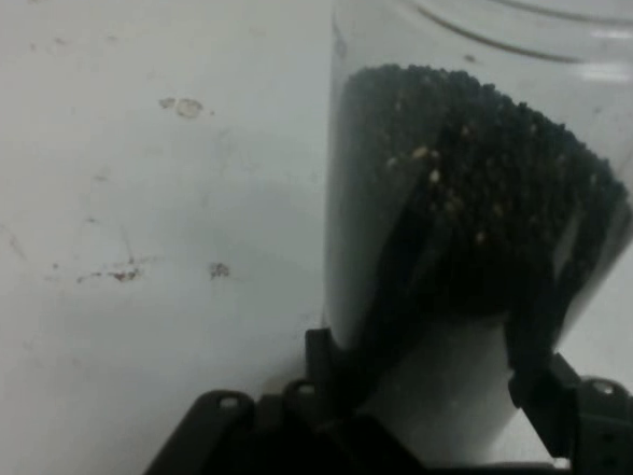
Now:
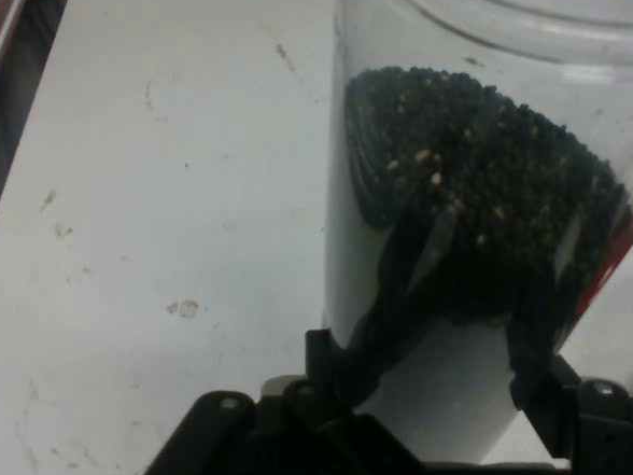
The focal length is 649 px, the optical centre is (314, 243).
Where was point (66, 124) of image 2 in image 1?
out of view
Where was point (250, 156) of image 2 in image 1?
out of view
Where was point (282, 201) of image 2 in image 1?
[329, 20]
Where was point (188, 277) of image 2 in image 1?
[194, 74]
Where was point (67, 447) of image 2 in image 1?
out of view
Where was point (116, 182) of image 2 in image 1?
out of view
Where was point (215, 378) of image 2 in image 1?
[212, 191]
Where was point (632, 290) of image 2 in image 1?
out of view
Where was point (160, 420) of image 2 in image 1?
[128, 225]
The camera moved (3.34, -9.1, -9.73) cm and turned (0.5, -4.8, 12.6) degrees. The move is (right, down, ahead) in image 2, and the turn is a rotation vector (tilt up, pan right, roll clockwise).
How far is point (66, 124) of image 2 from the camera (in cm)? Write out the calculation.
Same point in image 1: out of view, so can't triangulate
Depth by eye: about 53.6 cm
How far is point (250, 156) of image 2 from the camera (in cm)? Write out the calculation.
Same point in image 1: out of view, so can't triangulate
Depth by eye: about 48.2 cm
